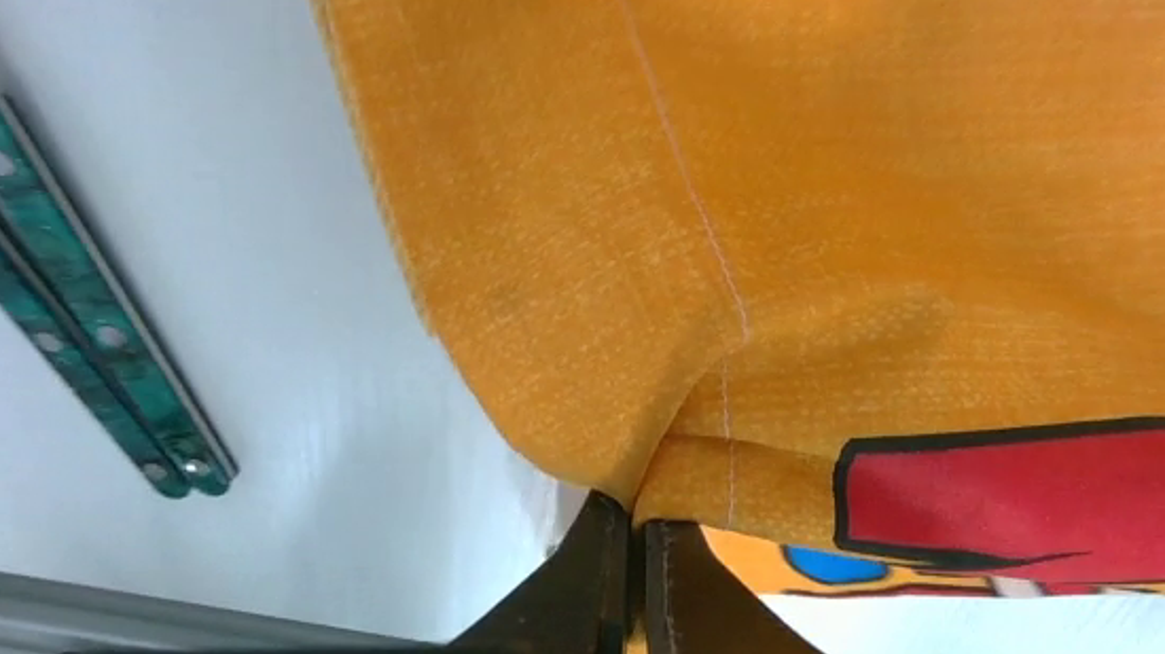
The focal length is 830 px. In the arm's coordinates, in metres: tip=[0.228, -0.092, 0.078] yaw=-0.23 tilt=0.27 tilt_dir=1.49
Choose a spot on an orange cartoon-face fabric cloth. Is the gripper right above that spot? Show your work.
Orange cartoon-face fabric cloth: at (850, 221)
Where the gripper would land: (651, 329)
Offset right in the picture: about 0.038 m
Offset up in the picture: about 0.038 m
Picture right, in the arm's axes = (cos(yaw), sin(yaw)) = (cos(-0.23), sin(-0.23)) = (0.974, -0.228)
Picture up, in the arm's axes = (-sin(yaw), cos(yaw)) = (0.228, 0.974)
Move = offset right * picture right + offset up * picture up = 0.038 * (0.974, -0.228) + 0.038 * (0.228, 0.974) = (0.046, 0.028) m
Target = tip + move = (0.228, -0.092) + (0.046, 0.028) = (0.274, -0.064) m
Distance to move = sqrt(0.046^2 + 0.028^2) = 0.054 m
Lined up (within 0.02 m)? 0.054 >= 0.02, so no
